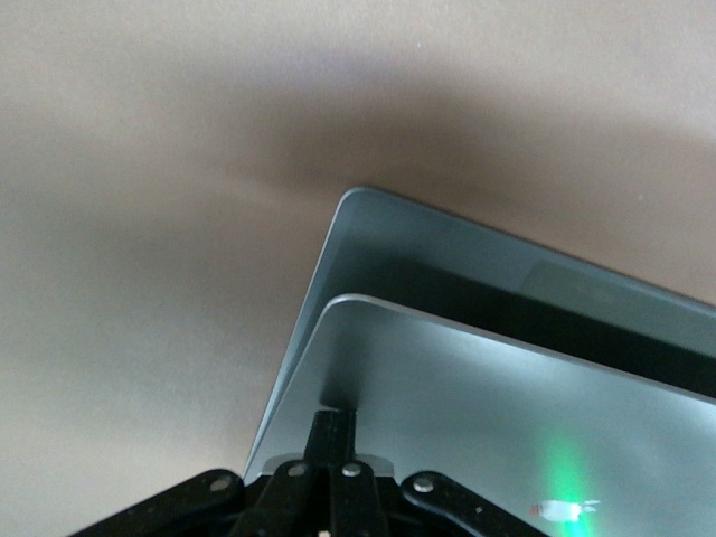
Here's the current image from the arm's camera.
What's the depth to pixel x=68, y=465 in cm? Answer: 24.9 cm
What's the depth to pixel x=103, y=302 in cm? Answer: 19.3 cm
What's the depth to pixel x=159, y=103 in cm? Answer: 15.1 cm
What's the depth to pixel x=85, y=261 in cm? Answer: 18.2 cm
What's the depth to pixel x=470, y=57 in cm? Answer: 14.6 cm
